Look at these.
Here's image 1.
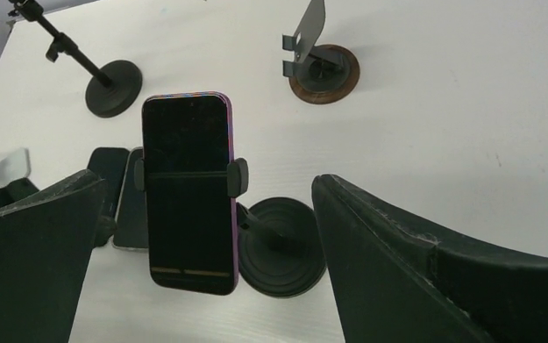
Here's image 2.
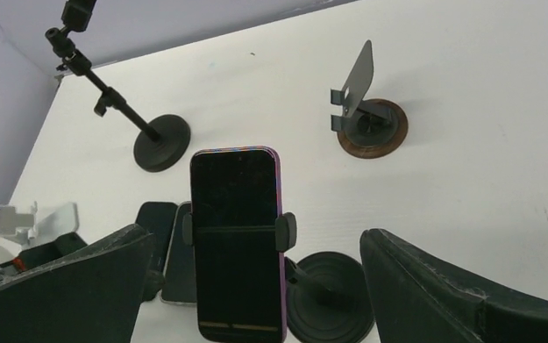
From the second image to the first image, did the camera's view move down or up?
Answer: down
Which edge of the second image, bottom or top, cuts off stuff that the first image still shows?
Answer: bottom
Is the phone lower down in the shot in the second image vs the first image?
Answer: yes
